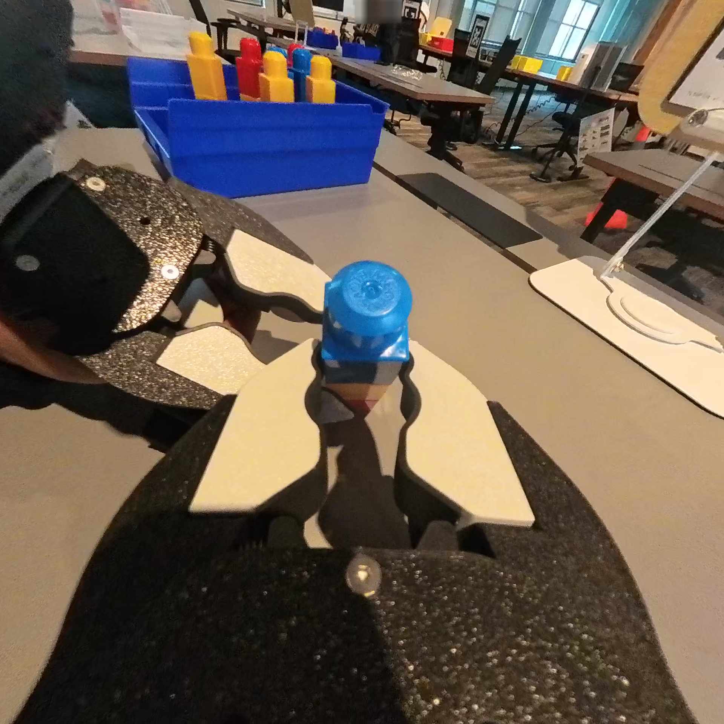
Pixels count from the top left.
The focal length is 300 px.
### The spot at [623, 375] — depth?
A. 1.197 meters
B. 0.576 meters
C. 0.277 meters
C. 0.277 meters

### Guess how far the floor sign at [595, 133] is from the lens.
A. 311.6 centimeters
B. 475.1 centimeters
A. 311.6 centimeters

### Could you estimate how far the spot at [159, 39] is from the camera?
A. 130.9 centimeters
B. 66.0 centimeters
A. 130.9 centimeters

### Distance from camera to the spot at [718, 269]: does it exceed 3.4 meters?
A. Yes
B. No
B. No

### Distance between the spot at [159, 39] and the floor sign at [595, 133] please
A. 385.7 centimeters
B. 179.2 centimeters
A. 385.7 centimeters

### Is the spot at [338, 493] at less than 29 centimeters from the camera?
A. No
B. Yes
B. Yes

